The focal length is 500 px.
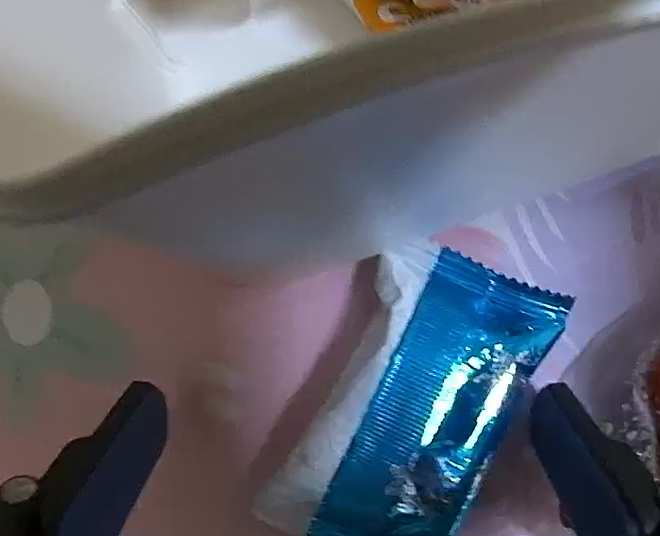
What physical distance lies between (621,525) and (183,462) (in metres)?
0.101

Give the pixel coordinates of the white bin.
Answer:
[264, 160]

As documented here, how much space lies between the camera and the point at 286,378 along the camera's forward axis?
0.120m

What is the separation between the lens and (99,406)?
0.122 metres

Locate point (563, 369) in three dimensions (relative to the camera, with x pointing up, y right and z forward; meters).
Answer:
(-0.026, 0.059, 0.114)

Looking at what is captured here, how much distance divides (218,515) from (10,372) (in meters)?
0.075

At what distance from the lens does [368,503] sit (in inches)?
4.14

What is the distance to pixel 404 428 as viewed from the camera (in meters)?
0.109

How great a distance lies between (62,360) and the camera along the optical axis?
0.125 meters

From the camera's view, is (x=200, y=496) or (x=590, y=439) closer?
(x=590, y=439)

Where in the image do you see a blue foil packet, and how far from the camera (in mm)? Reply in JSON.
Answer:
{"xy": [425, 418], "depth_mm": 109}

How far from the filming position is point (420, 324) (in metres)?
0.115

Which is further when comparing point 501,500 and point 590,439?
point 501,500

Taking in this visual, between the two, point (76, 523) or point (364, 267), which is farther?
point (364, 267)

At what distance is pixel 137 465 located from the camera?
90mm

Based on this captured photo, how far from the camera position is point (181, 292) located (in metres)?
0.126

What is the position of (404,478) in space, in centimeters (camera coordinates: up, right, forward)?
(-4.8, 1.7, 10.6)

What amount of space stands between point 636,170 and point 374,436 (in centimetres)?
10.3
